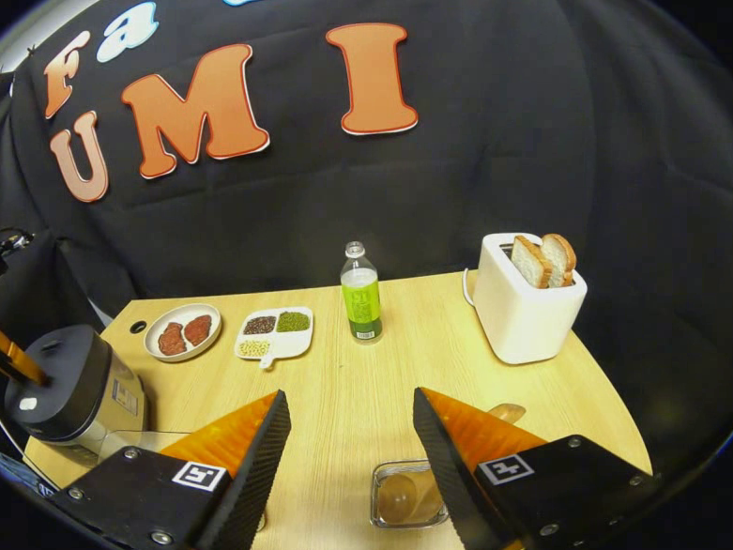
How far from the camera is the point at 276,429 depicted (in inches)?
4.54

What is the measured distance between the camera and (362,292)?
46.9cm

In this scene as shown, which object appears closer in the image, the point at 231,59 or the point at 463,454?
the point at 463,454

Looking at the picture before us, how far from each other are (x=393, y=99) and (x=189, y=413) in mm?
765

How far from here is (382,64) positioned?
46.8 centimetres

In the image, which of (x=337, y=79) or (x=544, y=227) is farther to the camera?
(x=544, y=227)

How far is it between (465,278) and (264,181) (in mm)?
520

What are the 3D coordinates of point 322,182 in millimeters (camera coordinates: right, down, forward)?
(-93, -225, 613)

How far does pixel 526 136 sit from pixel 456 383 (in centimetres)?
60.3

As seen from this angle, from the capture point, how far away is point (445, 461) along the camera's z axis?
0.290 ft

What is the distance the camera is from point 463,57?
0.456m

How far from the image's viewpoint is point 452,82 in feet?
1.612

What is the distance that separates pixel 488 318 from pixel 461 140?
418 mm

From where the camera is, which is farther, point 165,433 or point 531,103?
point 531,103

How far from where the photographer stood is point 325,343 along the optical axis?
541 mm

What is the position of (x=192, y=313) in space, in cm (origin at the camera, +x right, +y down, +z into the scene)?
(-41.9, 11.0, 64.0)

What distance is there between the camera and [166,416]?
37.4 centimetres
